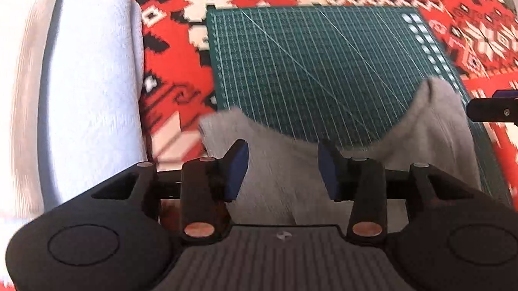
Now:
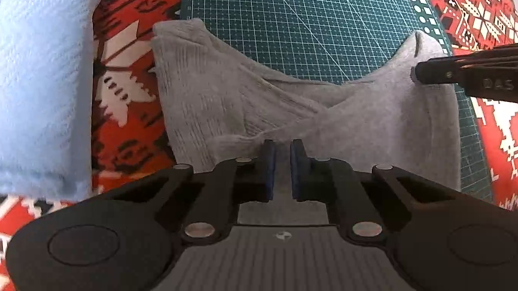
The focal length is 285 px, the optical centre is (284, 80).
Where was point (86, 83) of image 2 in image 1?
hidden
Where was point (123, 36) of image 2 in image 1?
[167, 129]
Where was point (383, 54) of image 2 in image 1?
[401, 105]
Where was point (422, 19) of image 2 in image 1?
[431, 59]
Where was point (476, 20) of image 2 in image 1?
[481, 43]
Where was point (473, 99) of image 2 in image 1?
[486, 125]
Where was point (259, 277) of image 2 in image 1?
on the gripper
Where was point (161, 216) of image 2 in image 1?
on the gripper
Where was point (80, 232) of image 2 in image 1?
on the gripper
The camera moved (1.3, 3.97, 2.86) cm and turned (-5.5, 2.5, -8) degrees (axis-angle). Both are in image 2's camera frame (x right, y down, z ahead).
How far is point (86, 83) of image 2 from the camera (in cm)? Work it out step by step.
Match in image 1: hidden, so can't triangulate
Depth by eye ≈ 14.8 cm
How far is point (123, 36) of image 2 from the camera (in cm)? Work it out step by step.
Match in image 1: (167, 129)
Lens distortion: too large to triangulate
Depth by eye ≈ 19.2 cm
